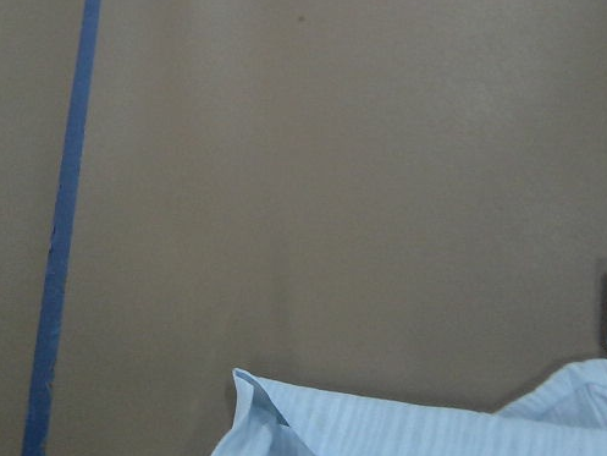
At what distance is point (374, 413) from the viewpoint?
226mm

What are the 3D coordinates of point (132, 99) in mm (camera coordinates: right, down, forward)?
(-91, -68, 295)

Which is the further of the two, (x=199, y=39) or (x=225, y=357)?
(x=199, y=39)

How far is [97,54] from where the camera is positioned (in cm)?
30.7

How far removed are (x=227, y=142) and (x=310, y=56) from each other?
0.224 feet

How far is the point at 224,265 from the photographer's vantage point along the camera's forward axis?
260 mm

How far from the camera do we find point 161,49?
0.307 meters

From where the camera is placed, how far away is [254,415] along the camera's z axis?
230 millimetres

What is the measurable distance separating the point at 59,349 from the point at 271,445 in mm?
101

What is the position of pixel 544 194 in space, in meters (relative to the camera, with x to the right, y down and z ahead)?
(0.113, -0.016, 0.275)

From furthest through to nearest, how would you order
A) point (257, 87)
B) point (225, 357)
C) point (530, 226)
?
1. point (257, 87)
2. point (530, 226)
3. point (225, 357)

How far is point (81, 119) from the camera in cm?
29.1

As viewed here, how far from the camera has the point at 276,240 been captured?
26.5cm

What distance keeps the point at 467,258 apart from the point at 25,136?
0.749 feet

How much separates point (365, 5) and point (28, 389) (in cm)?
26.0

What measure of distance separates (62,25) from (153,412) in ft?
0.728

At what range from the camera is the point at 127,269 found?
0.259m

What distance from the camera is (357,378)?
0.794 feet

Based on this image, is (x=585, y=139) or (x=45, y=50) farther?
(x=45, y=50)

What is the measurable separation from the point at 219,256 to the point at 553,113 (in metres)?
0.182

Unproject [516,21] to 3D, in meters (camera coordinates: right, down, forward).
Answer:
(0.116, -0.113, 0.314)

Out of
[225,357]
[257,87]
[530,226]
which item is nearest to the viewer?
[225,357]
